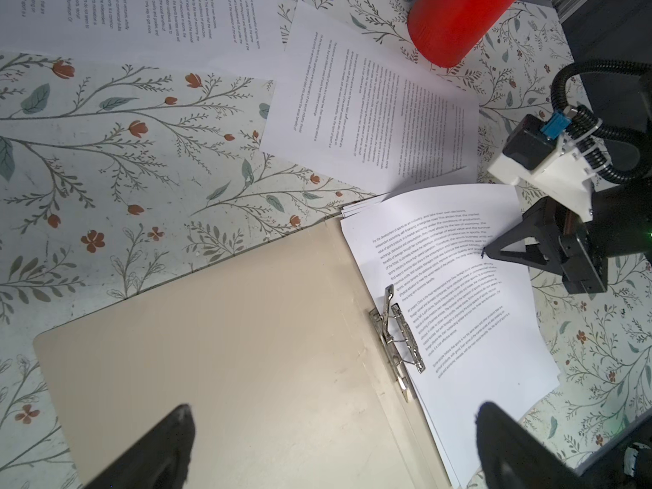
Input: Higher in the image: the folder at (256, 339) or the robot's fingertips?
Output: the folder at (256, 339)
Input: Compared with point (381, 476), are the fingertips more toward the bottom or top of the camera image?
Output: top
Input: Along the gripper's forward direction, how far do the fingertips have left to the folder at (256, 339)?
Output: about 14.6 cm
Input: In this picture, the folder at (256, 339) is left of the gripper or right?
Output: left
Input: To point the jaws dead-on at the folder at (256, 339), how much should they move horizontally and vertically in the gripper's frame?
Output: left: 7.1 cm, down: 9.8 cm
